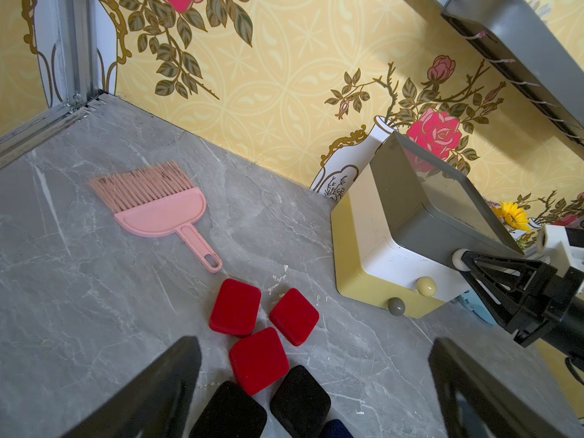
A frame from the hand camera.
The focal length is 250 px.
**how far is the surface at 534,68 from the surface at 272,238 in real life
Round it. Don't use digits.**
Forty-two centimetres

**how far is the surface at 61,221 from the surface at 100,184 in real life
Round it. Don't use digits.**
Six centimetres

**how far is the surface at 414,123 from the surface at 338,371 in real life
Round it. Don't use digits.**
Forty-six centimetres

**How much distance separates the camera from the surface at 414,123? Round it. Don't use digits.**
Forty-nine centimetres

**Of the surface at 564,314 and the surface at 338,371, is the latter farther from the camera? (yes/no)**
Yes

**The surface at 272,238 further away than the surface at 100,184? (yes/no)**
Yes

